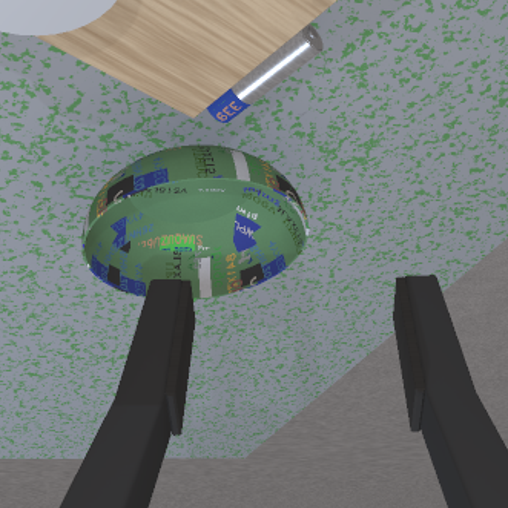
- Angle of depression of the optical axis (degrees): 31
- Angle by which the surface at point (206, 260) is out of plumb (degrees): 33
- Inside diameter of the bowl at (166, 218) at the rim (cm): 9.4
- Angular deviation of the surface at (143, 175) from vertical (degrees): 9
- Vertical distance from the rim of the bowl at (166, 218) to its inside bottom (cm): 3.1
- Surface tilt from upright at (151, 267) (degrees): 24
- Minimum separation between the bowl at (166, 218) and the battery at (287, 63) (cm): 1.2
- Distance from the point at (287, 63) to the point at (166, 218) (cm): 11.9
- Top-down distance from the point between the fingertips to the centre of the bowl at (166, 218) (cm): 15.9
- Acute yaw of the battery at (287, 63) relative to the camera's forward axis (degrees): 50
